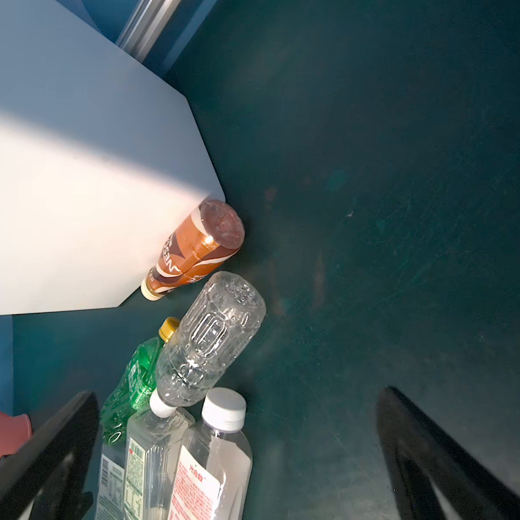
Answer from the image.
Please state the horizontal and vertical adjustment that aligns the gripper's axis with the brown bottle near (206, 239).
The alignment correction needed for the brown bottle near (206, 239) in the gripper frame is 1.6 centimeters to the left and 3.5 centimeters down.
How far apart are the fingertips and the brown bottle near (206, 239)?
The fingertips are 18.7 centimeters from the brown bottle near (206, 239).
